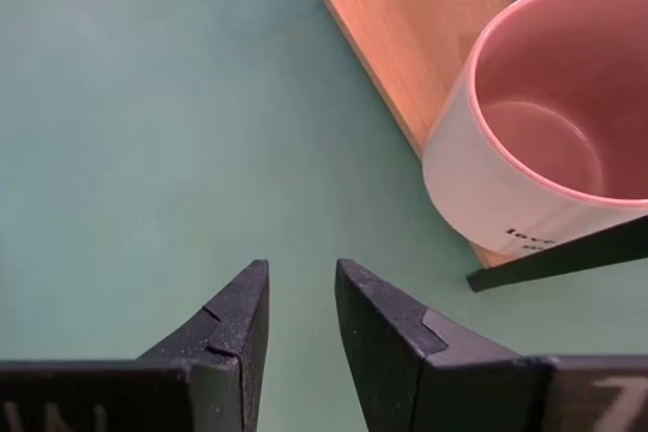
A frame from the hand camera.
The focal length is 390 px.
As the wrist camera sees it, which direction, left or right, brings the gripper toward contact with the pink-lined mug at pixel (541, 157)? right
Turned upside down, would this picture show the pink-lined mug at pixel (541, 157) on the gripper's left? yes
